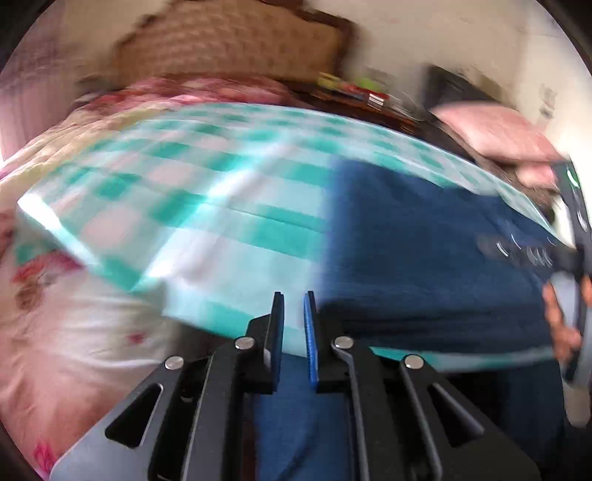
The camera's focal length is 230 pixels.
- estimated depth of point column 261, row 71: 1.194 meters
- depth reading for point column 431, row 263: 0.181 meters
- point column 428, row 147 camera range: 0.524 meters
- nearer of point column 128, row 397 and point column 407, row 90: point column 128, row 397
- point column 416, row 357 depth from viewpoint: 0.066 meters
